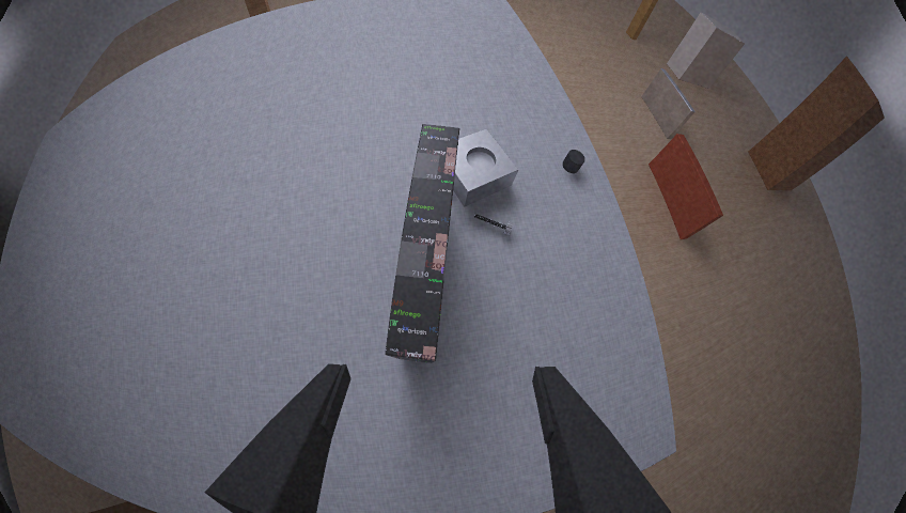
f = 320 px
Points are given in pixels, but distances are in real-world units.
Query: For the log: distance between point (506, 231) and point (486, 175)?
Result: roughly 6 cm
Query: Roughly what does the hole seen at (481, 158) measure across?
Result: roughly 3 cm
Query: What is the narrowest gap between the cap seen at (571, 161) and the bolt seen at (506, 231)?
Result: roughly 12 cm
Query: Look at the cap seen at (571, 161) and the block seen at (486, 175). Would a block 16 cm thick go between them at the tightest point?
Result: no
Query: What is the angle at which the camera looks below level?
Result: roughly 70°
